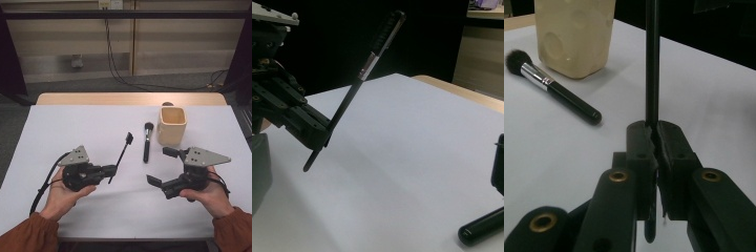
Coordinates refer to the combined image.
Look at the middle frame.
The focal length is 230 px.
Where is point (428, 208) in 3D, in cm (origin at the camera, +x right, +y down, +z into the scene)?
(5.4, 8.8, 24.9)

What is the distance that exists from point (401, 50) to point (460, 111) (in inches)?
28.47

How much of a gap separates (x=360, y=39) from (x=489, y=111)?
2.059 ft

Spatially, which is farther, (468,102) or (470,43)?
(470,43)

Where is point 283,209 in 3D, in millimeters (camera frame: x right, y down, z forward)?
(-105, 93, 247)

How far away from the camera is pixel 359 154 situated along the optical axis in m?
0.331

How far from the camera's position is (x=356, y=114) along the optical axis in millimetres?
442

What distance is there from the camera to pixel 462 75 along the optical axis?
171.8 centimetres

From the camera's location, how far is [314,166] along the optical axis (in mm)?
309

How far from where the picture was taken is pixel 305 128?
0.186 m

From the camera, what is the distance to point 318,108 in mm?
467

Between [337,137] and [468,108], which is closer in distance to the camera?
[337,137]

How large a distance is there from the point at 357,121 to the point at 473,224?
0.843ft

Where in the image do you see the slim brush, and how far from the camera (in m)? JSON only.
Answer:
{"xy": [369, 59], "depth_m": 0.155}

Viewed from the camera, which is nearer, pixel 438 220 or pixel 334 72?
pixel 438 220

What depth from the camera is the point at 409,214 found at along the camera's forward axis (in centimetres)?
24.2

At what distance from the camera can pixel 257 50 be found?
0.686ft

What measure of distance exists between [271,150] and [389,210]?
0.680 feet
